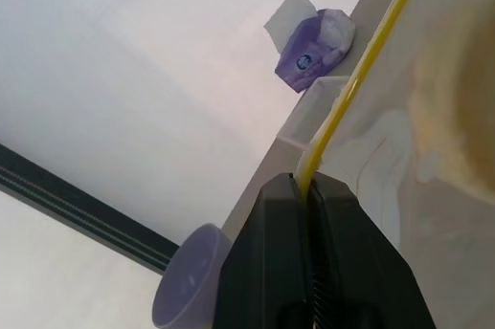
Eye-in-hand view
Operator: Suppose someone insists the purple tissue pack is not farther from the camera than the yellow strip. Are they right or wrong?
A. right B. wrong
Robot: B. wrong
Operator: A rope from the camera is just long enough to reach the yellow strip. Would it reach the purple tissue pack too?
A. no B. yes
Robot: A. no
